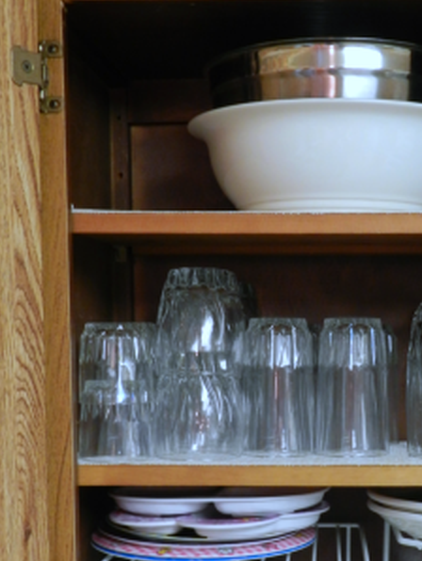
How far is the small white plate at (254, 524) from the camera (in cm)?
126.3
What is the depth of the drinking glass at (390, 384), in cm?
132.3
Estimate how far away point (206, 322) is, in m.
1.317
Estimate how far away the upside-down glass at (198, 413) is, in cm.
127.2
